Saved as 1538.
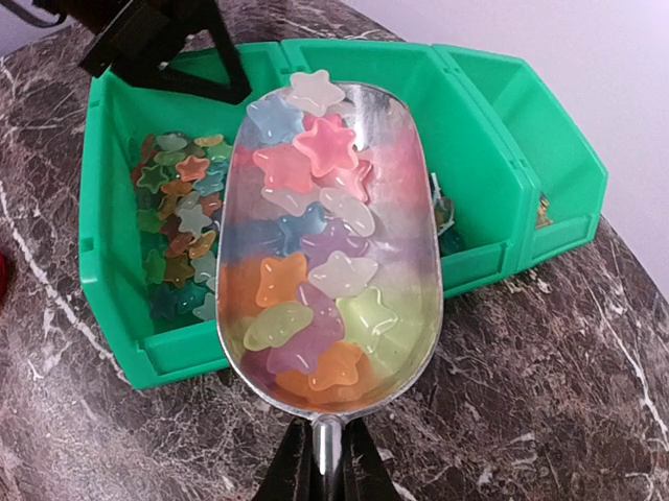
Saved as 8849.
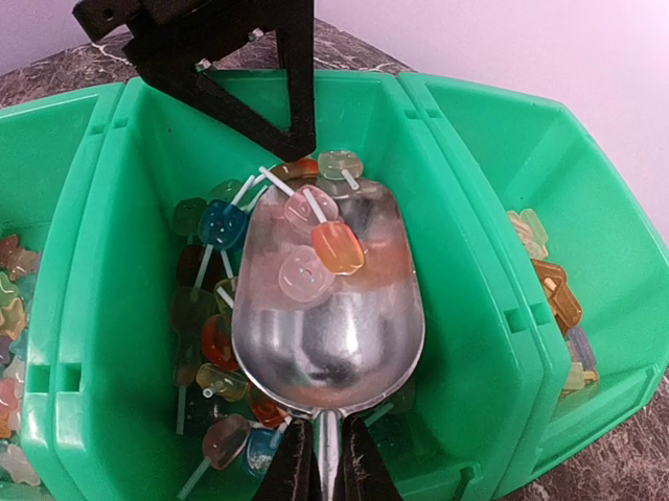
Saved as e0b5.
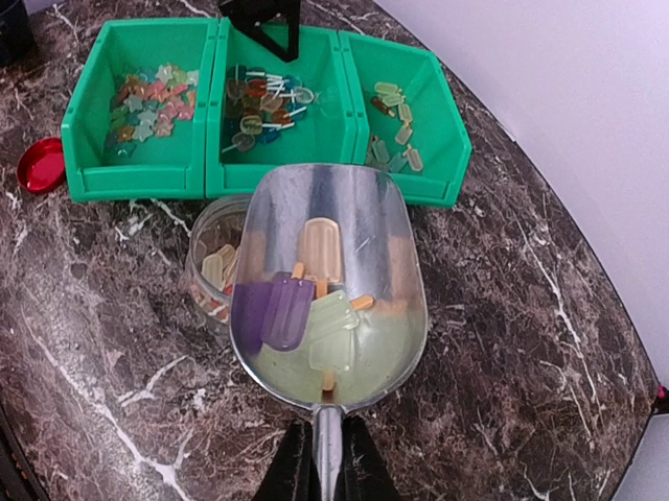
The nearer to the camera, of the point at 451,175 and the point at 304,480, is the point at 304,480.
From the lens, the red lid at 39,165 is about 28.6 cm away.
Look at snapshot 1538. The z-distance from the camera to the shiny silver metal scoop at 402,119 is 10.6 cm.
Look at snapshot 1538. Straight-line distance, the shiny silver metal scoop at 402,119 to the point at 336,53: 14.5 cm.
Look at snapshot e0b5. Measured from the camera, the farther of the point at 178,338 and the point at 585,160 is the point at 585,160.
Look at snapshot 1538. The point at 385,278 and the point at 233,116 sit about 19.4 cm from each other.
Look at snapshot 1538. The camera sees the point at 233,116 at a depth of 23.8 cm.
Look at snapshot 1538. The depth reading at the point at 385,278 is 9.4 cm.
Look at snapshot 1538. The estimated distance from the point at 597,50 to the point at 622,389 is 35.0 cm.
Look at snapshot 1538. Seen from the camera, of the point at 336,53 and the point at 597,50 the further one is the point at 597,50.
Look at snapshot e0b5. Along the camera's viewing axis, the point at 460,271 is 36.3 cm out.
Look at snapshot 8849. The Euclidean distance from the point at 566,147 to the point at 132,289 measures 23.0 cm.
